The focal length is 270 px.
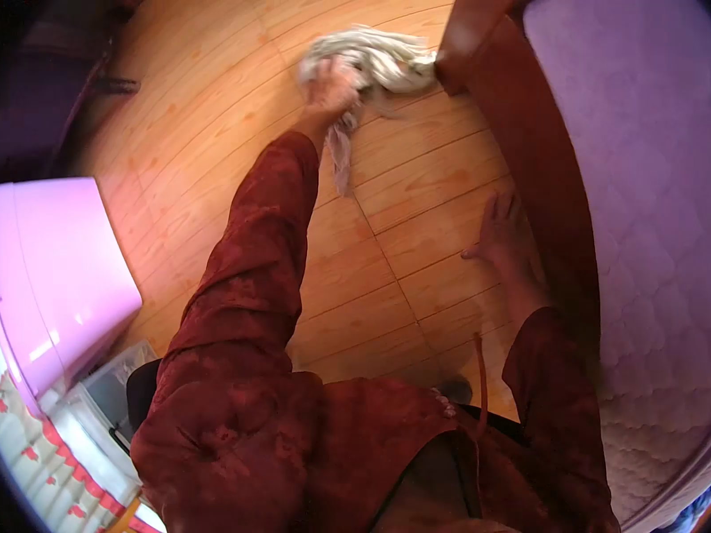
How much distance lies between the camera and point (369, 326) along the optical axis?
22.30 inches

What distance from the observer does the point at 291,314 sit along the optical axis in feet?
0.735

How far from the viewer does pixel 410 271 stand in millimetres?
531

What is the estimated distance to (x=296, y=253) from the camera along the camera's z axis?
0.827 feet

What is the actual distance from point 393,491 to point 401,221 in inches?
17.76

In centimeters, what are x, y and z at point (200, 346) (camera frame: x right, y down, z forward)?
(-10.7, 5.4, 15.9)

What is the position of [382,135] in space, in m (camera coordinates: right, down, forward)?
(0.047, -0.244, 0.464)

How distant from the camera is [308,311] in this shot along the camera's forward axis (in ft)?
1.936

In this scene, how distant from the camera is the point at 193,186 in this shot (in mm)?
529

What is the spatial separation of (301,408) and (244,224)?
14.8 cm

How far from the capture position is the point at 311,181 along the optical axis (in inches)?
11.71

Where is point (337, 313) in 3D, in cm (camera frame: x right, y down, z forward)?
(-3.9, 9.9, 57.8)

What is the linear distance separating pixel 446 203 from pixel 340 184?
0.208 m

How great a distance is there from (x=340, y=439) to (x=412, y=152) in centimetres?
47.4

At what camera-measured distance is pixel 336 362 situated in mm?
592

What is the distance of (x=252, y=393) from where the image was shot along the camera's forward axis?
126mm
